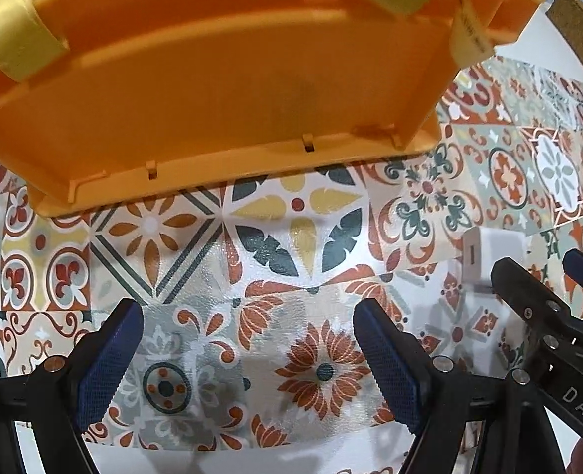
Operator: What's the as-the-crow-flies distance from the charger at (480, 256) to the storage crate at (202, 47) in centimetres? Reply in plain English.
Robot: Estimated: 18.2 cm.
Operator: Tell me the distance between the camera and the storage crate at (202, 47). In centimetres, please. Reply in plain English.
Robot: I'd estimate 8.1 cm.
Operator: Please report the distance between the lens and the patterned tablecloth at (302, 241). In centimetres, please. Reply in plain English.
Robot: Depth: 17.9 cm.
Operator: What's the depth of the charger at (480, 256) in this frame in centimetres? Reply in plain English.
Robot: About 16.3 cm.
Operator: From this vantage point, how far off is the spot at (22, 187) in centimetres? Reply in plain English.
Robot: The camera is 17.1 cm from the spot at (22, 187).
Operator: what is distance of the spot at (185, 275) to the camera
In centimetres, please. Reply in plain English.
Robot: About 16.9 cm from the camera.
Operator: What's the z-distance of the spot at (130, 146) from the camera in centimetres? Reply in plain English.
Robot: Roughly 13.9 cm.
